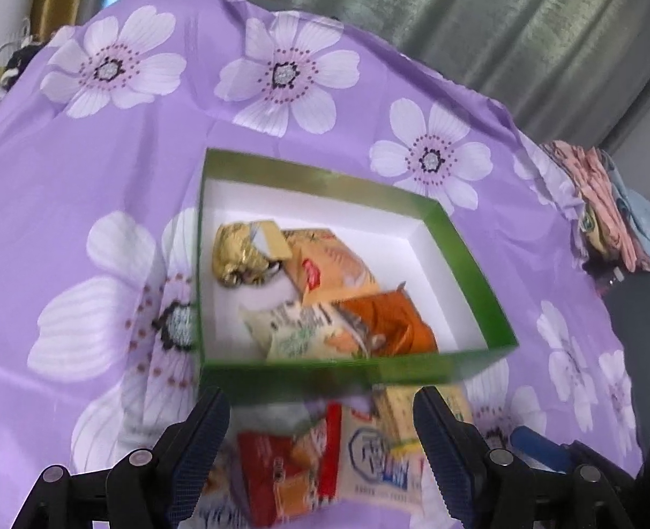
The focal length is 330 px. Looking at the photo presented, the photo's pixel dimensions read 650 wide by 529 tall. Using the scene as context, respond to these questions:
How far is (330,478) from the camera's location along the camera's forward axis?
169 mm

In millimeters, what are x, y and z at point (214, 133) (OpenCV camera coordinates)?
(-148, -181, 409)

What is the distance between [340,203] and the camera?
13.75 inches

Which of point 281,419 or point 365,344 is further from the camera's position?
point 365,344

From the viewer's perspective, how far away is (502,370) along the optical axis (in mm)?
335

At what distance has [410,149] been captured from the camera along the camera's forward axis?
554mm

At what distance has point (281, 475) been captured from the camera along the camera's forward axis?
0.16 metres

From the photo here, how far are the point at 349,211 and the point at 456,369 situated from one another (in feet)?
0.66

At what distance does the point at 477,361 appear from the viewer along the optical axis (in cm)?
25.0

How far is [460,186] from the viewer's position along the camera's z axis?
58.0 centimetres

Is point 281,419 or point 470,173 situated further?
point 470,173

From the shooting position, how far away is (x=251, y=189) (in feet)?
1.01

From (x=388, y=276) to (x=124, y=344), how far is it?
0.881 feet

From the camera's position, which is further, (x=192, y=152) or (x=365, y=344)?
(x=192, y=152)

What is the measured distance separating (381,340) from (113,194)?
0.27 metres

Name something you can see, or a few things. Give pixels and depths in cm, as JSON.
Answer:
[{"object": "orange pack", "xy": [391, 321], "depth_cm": 24.7}, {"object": "green box", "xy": [467, 265], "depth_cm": 33.0}, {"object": "tan cracker pack", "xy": [327, 265], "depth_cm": 26.7}, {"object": "red pack", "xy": [284, 469], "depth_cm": 16.3}, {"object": "pale pack", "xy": [295, 329], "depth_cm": 22.8}, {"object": "gold wrapped snack", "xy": [241, 254], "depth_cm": 23.2}]

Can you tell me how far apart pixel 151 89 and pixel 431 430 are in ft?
1.85

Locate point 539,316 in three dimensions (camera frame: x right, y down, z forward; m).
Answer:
(0.350, 0.075, 0.451)
